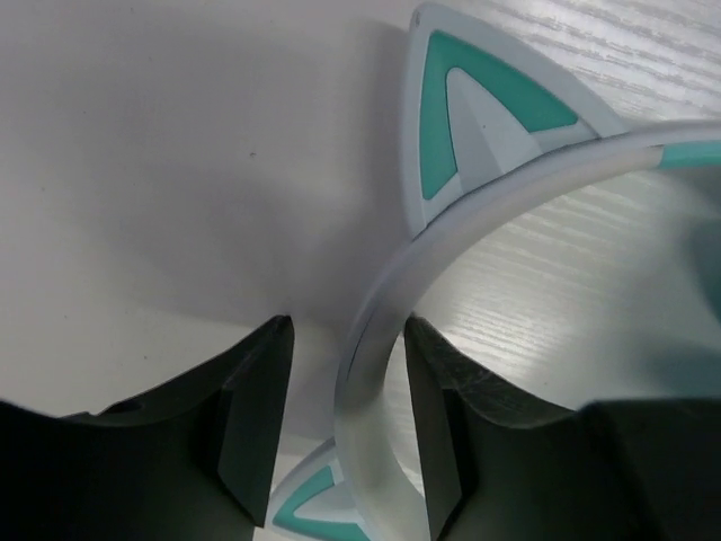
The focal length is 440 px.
Prompt: How far is the surface at (x=365, y=272) from me, looking through this camera? Use mm. Digits only.
Response: 142

Prompt: How far is the pale headband @ (x=389, y=283) from me, looking through this camera? Use mm. Digits only.
Response: 115

Prompt: How far is the surface at (x=175, y=90) from me, looking through this camera? Use mm. Digits only.
Response: 122

Prompt: How far is the surface at (x=288, y=302) from me, looking through this camera? Use mm. Digits only.
Response: 147

